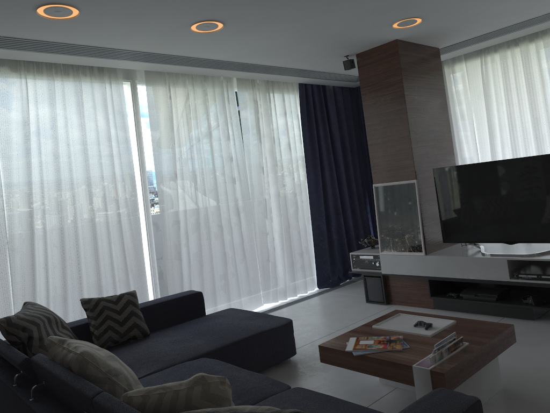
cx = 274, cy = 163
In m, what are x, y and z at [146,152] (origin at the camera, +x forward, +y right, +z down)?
(4.73, -1.28, -0.12)

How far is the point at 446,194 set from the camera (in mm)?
4389

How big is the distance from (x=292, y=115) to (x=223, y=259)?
2018mm

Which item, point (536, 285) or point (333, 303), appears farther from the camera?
point (333, 303)

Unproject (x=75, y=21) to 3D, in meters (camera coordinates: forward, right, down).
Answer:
(3.18, -1.34, -0.95)

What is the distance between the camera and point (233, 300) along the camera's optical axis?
4.97 m

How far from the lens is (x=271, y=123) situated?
5546 mm

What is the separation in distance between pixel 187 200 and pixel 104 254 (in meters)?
0.96

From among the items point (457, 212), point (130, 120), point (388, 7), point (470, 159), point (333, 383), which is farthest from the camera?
point (470, 159)

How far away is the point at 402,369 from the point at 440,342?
0.80 ft

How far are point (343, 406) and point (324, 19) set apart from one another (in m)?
2.75

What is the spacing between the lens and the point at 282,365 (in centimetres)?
345

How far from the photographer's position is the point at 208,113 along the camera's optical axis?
497cm

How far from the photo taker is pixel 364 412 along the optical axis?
1.98 m

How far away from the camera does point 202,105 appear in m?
4.97

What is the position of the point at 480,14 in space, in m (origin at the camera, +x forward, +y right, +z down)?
(4.09, 1.78, -1.29)

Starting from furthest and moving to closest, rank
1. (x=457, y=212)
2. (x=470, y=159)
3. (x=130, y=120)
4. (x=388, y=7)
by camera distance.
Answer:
(x=470, y=159)
(x=130, y=120)
(x=457, y=212)
(x=388, y=7)

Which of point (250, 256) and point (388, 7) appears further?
point (250, 256)

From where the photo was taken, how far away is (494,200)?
4.07 metres

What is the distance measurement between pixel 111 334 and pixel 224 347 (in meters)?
0.81

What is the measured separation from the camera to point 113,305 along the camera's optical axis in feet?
11.3

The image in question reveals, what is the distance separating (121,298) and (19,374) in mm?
1070

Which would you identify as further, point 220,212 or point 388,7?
point 220,212
